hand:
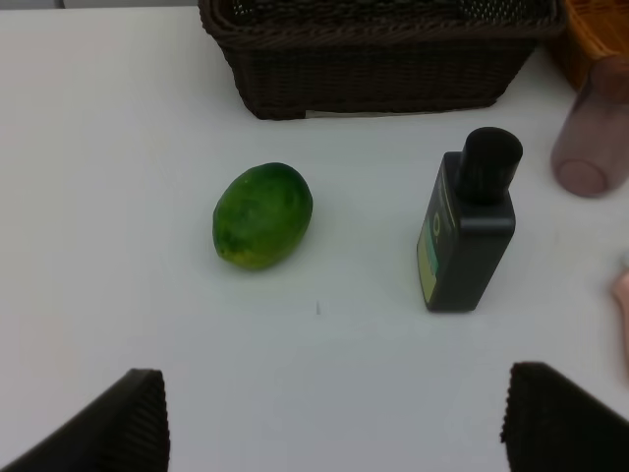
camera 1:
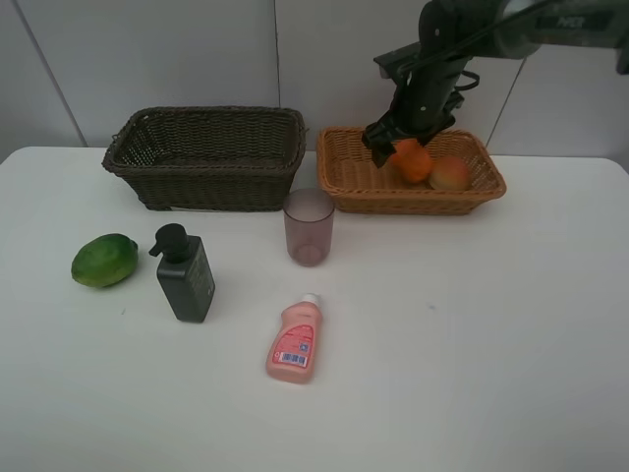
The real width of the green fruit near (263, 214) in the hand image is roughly 6 centimeters.
